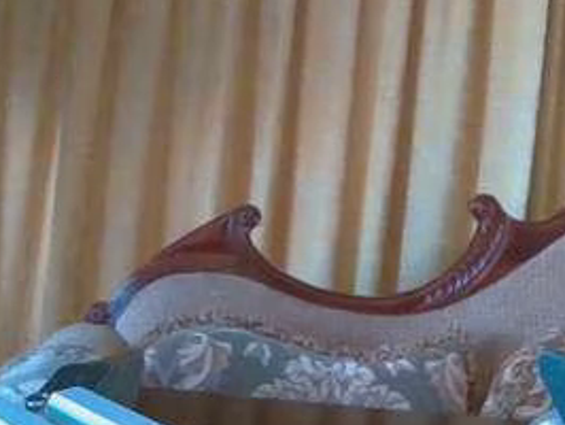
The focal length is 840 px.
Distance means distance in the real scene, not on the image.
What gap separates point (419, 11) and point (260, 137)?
0.603 metres

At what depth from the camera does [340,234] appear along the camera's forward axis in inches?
98.63

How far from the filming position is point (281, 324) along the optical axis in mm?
1856

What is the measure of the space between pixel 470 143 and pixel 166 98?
91.3cm

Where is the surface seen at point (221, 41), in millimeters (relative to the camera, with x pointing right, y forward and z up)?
(-178, 2456, 507)

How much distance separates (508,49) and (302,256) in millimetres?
867

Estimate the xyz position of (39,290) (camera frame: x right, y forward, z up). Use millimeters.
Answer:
(-722, 2514, -228)

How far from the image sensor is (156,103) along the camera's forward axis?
246.9cm

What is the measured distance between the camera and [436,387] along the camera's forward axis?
1.735m

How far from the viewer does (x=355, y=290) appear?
2506 mm

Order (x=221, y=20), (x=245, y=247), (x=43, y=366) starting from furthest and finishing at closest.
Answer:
(x=221, y=20), (x=245, y=247), (x=43, y=366)

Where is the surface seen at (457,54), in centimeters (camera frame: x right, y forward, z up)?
(52.3, 246.6, 47.4)

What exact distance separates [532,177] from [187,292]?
3.725ft

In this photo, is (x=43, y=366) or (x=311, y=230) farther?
(x=311, y=230)

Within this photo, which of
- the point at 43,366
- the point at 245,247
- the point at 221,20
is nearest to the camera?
the point at 43,366

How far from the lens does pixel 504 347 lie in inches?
74.18

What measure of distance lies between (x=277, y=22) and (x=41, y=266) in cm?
100.7

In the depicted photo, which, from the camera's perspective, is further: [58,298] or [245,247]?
[58,298]

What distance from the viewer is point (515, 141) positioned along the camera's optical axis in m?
2.451

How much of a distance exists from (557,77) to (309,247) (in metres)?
0.911

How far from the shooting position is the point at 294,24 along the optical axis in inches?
96.66

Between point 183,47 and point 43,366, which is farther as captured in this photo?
point 183,47

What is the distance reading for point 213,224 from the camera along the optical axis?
1972 millimetres
